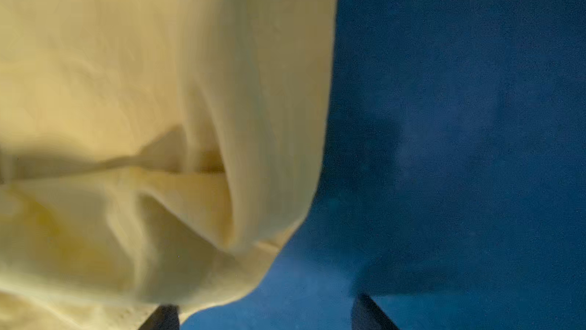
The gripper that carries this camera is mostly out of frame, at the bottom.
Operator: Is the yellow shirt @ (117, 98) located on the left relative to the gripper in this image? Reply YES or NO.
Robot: YES.
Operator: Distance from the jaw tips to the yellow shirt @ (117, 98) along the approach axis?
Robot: About 0.5 cm.
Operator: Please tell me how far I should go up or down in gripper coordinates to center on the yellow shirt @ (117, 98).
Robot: 7.5 cm up.
